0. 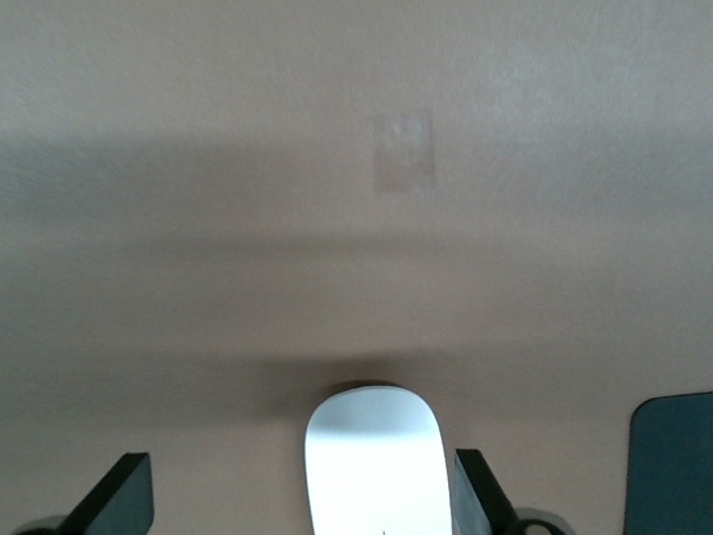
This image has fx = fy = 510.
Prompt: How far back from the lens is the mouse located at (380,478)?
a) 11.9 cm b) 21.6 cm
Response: b

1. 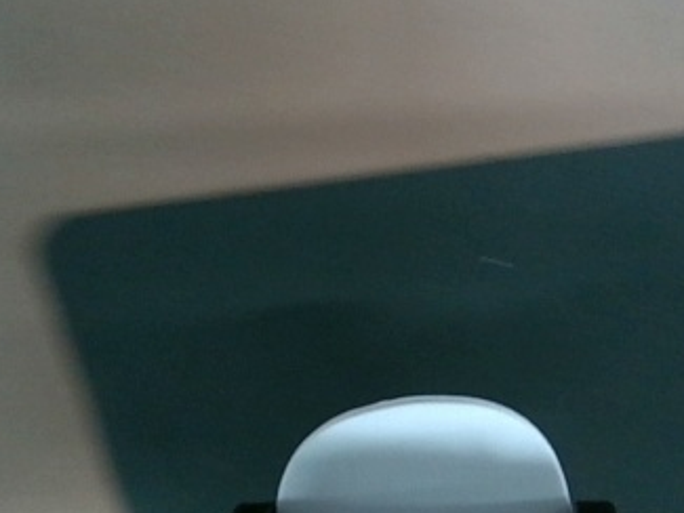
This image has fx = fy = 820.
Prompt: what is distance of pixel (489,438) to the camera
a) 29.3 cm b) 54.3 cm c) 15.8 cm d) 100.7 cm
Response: c

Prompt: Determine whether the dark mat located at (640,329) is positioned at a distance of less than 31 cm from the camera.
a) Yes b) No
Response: a

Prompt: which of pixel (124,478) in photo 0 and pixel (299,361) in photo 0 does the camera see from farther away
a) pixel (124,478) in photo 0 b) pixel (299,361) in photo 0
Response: b

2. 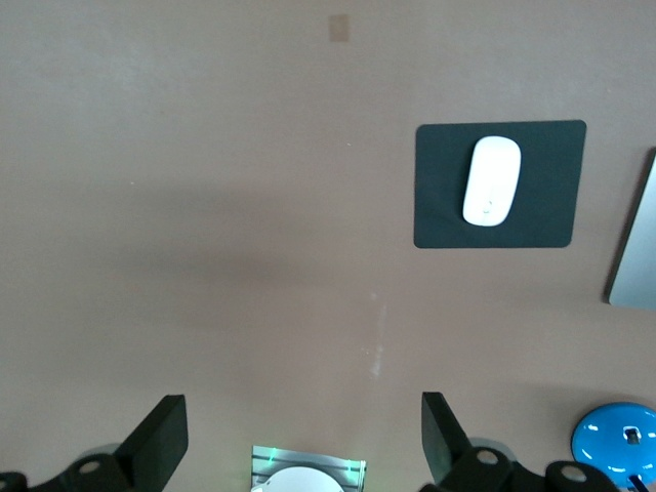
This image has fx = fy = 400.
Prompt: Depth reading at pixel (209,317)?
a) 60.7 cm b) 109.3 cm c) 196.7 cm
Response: a

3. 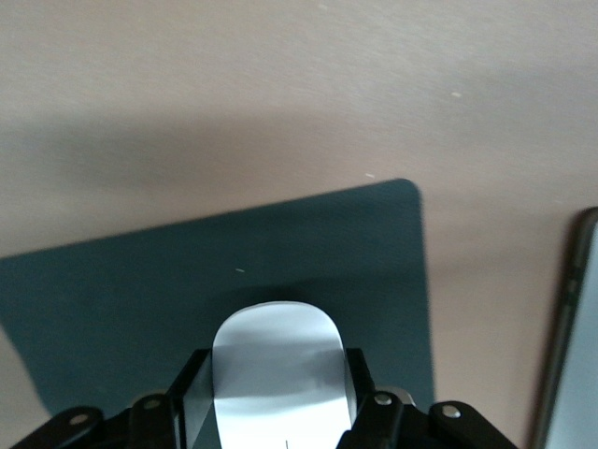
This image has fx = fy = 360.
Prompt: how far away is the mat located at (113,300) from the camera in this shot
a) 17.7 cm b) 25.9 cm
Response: a

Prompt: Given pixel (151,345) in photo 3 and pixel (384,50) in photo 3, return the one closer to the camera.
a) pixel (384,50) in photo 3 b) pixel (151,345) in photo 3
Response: a

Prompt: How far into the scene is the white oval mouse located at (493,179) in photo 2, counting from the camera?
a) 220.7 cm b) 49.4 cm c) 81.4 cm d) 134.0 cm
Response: b

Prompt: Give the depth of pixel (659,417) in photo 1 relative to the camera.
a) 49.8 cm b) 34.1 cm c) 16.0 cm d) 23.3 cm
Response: d

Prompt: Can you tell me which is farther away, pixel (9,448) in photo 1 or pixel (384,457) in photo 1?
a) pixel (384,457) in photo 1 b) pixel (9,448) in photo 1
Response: b

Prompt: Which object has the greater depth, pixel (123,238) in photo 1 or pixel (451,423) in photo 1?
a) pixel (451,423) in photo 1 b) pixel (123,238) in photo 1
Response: b

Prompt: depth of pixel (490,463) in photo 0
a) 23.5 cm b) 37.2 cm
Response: a

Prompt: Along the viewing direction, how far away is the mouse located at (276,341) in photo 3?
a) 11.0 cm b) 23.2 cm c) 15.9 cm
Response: c

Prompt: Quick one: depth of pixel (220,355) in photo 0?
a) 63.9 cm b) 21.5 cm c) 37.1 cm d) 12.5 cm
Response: b

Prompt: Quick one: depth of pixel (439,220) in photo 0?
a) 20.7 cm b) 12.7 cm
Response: a

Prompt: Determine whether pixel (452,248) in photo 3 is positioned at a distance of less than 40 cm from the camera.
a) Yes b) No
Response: a

